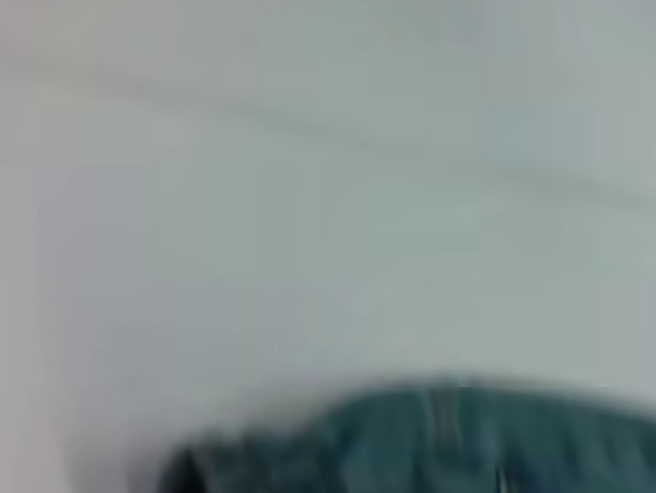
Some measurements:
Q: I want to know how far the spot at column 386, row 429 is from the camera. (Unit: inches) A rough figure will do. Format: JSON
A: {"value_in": 12}
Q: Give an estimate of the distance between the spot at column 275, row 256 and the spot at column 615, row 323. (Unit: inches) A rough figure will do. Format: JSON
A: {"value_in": 6}
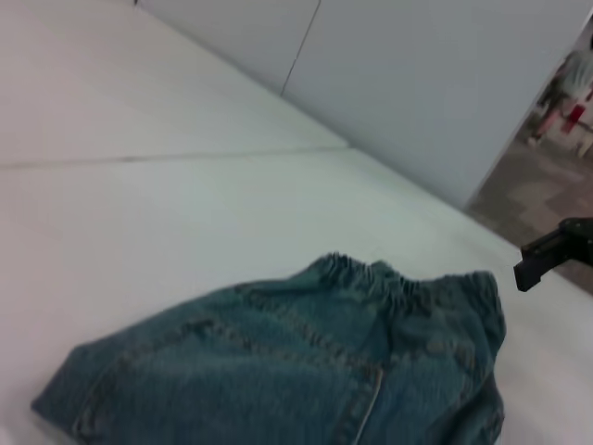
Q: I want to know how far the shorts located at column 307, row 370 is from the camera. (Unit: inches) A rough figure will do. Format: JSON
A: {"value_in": 12}
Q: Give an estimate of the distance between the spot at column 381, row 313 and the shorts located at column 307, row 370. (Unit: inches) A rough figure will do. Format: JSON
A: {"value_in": 4}
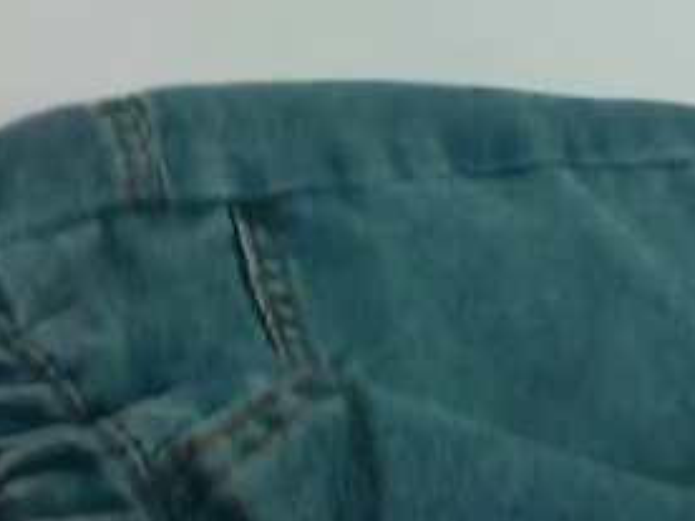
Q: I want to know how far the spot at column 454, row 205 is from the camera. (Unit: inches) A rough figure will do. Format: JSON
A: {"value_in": 15}
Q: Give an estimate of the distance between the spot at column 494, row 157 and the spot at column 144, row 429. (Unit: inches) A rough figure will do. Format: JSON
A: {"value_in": 6}
